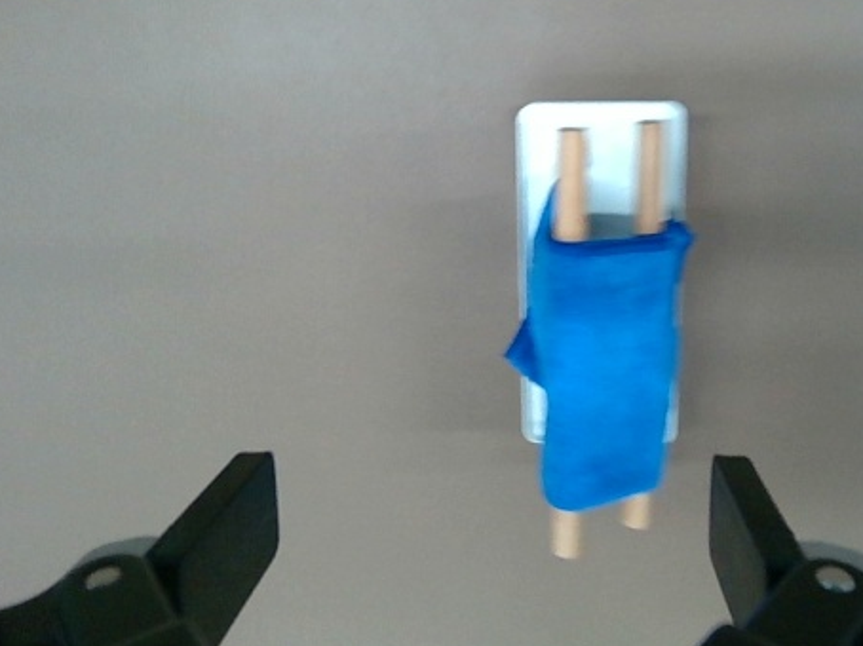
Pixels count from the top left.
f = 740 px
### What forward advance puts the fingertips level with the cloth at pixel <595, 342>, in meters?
0.217 m.

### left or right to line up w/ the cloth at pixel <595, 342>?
Right.

